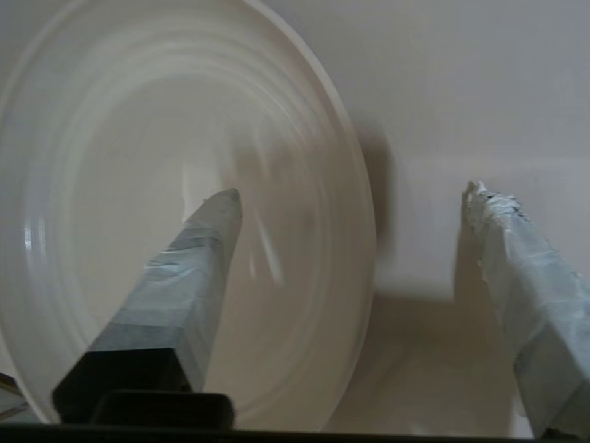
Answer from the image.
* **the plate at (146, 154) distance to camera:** 18.8 centimeters
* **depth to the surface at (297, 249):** 14.9 centimeters
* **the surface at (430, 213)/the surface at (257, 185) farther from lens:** the surface at (257, 185)
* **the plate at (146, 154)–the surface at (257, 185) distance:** 6.3 centimeters
